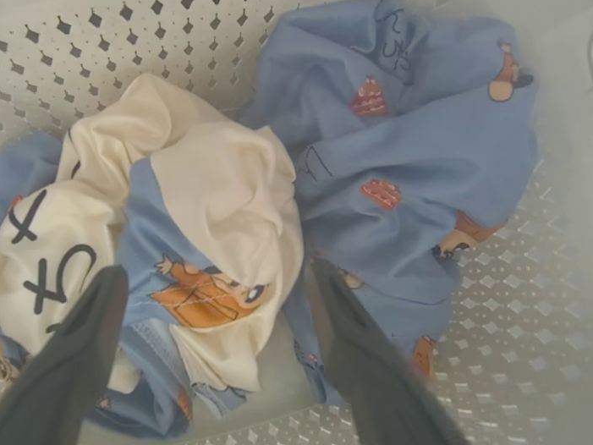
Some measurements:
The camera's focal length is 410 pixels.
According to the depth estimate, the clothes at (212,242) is five inches from the camera.
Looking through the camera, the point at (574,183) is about seven inches away.
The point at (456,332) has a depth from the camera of nine inches.
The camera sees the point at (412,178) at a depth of seven inches.
